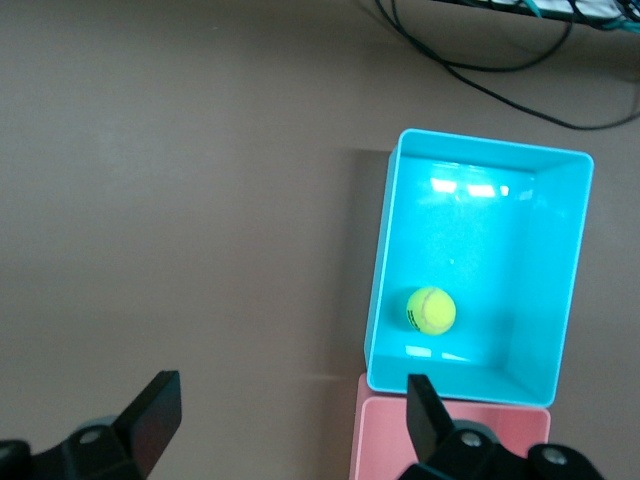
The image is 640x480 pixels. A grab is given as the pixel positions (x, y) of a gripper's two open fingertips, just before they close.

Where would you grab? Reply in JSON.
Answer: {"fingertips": [[409, 333], [447, 285]]}

